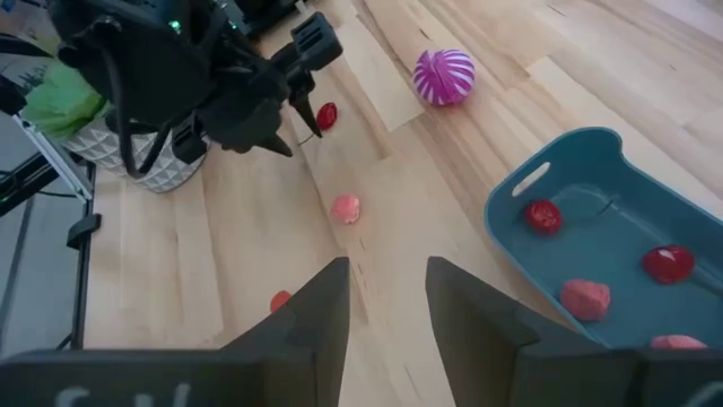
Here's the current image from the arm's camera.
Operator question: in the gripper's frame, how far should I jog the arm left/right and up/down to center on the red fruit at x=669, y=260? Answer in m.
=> Move 0.179 metres to the right and 0.053 metres down.
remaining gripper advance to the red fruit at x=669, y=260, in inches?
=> About 4.0 inches, forward only.
